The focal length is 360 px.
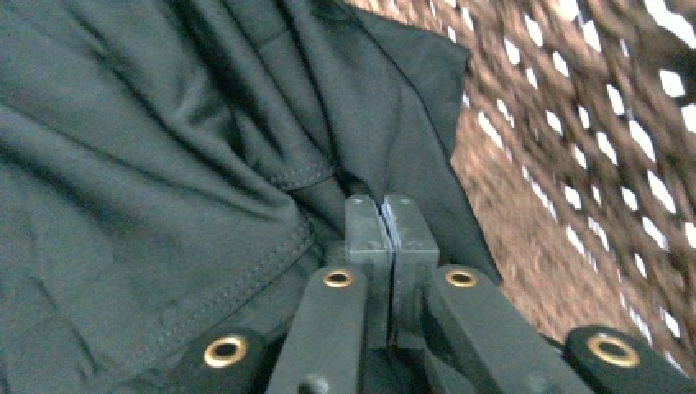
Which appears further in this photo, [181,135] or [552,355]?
[181,135]

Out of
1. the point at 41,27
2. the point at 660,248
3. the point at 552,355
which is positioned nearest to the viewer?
the point at 552,355

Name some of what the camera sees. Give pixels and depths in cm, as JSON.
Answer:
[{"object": "dark cloth", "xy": [164, 155], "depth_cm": 11.1}]

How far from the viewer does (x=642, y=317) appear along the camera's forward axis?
115 millimetres

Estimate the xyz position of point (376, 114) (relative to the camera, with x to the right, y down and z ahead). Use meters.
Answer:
(0.008, -0.024, 0.102)

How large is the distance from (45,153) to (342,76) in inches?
3.91

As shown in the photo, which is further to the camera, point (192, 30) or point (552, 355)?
point (192, 30)

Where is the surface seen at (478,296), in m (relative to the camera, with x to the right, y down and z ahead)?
(0.024, 0.018, 0.066)

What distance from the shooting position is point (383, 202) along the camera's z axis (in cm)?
10.5

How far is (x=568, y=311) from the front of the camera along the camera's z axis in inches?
4.72

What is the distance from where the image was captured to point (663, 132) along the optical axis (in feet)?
0.234

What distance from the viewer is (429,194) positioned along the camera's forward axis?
10.3 cm

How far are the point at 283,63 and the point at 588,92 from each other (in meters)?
0.083

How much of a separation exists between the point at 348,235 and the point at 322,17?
0.067 metres

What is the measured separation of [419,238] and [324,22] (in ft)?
0.233

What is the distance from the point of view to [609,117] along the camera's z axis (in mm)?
80

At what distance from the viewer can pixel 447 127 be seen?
0.103 meters

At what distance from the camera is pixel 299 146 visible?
0.108 m
